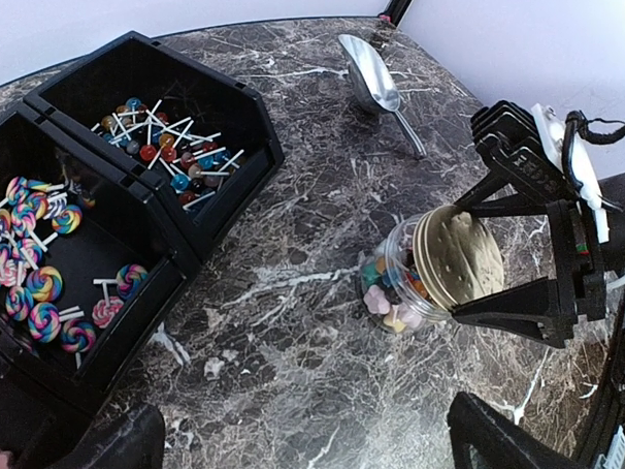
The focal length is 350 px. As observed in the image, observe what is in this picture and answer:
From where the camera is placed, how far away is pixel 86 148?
0.601 ft

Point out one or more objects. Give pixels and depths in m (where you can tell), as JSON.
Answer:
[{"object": "metal scoop", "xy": [375, 79], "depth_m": 0.383}, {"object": "clear jar", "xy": [391, 280]}]

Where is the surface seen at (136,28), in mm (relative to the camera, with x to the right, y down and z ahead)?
(-225, -267, 365)

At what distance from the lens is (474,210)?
0.255 m

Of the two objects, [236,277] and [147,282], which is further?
[236,277]

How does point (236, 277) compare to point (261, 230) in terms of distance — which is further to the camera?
point (261, 230)

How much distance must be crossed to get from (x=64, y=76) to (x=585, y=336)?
0.635 metres

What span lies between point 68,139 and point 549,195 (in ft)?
0.903

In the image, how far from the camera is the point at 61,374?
5.50 inches

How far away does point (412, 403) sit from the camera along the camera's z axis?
255mm

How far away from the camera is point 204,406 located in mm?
207

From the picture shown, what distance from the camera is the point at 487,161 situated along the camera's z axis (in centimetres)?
14.3

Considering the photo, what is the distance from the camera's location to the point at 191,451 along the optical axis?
0.620ft

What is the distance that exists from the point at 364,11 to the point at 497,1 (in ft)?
0.896

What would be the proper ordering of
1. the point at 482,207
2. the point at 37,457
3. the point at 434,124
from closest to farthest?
the point at 37,457, the point at 482,207, the point at 434,124

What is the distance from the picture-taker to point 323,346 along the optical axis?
25.7cm

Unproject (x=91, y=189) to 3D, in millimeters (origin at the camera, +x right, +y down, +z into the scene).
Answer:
(-146, -30, 201)

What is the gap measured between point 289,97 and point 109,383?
1.115 feet
